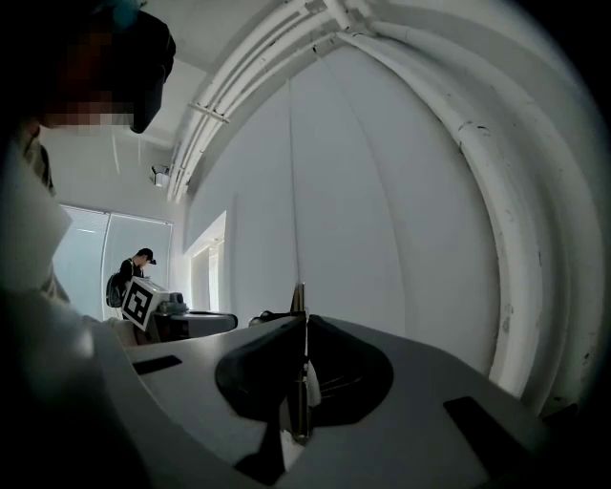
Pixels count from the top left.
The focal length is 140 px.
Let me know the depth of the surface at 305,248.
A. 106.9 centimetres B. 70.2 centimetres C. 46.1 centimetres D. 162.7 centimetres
C

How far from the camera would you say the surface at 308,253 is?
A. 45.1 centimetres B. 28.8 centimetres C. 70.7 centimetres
A

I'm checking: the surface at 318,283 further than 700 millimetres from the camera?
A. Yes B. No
B

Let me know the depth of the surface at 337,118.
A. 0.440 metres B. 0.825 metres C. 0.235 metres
A

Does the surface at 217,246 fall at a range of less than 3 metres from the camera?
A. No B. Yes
B

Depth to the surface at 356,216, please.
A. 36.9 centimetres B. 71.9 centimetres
A

